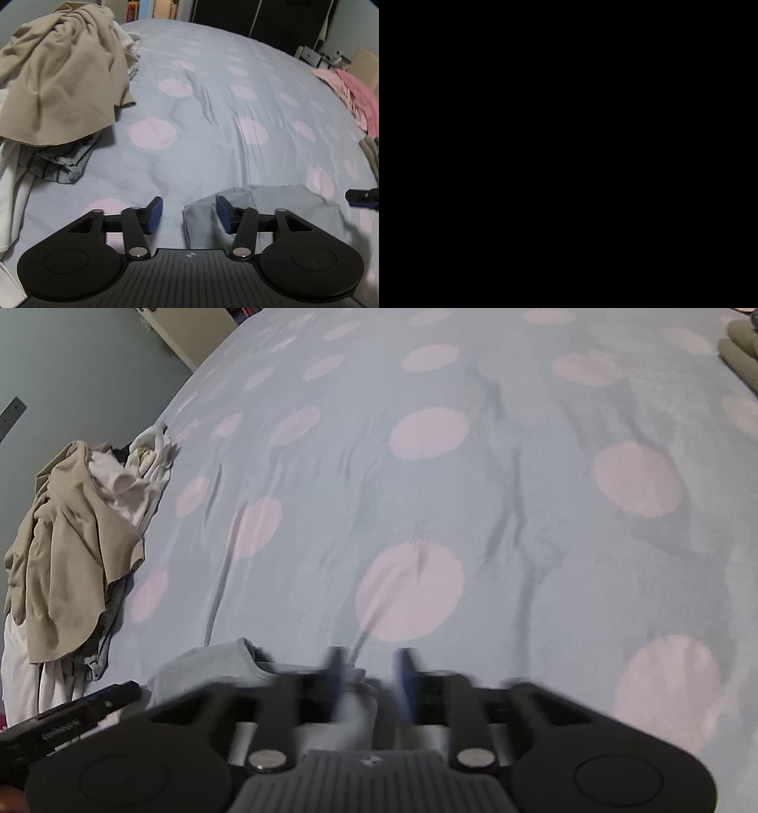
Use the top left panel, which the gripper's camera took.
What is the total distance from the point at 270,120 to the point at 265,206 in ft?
0.725

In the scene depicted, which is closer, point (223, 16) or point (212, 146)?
point (212, 146)

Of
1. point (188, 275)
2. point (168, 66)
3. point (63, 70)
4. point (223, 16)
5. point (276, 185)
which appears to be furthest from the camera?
point (223, 16)

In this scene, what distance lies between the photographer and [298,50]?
1.522 m

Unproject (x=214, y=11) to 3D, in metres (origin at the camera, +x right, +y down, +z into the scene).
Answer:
(0.258, -1.705, 1.503)

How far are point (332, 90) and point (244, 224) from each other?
1273mm

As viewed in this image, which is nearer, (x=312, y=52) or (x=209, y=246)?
(x=209, y=246)

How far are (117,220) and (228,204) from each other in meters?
0.077

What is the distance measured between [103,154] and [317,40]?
2.570m

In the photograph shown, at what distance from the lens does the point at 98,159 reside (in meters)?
0.210

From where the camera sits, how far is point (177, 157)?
0.794 feet

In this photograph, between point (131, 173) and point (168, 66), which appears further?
point (168, 66)

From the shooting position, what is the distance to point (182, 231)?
0.183 meters

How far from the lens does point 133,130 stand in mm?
252

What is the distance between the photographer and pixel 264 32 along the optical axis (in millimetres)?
1580

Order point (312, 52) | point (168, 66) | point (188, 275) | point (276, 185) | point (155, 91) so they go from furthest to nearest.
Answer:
point (312, 52) → point (168, 66) → point (155, 91) → point (276, 185) → point (188, 275)

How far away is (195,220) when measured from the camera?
18.7 cm

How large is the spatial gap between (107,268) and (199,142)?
231mm

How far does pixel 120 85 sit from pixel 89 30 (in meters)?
0.111

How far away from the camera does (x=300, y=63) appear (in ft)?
3.313

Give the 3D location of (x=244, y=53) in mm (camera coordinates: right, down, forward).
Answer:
(228, -466, 656)

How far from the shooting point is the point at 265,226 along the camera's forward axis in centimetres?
9.6

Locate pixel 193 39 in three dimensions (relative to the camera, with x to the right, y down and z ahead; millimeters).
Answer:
(5, -507, 625)
